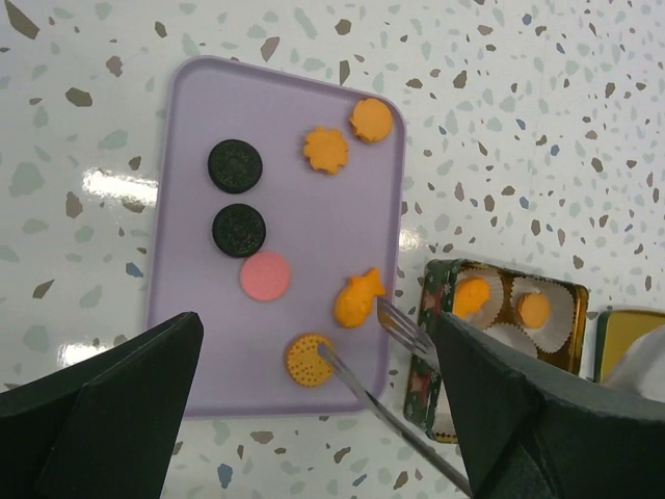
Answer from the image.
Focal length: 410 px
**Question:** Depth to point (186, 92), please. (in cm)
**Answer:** 34.6 cm

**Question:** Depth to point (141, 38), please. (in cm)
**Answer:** 33.7 cm

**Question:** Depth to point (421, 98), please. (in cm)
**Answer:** 42.5 cm

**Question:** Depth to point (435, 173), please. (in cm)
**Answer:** 42.8 cm

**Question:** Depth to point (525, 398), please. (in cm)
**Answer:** 7.9 cm

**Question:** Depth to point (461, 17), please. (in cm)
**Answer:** 44.4 cm

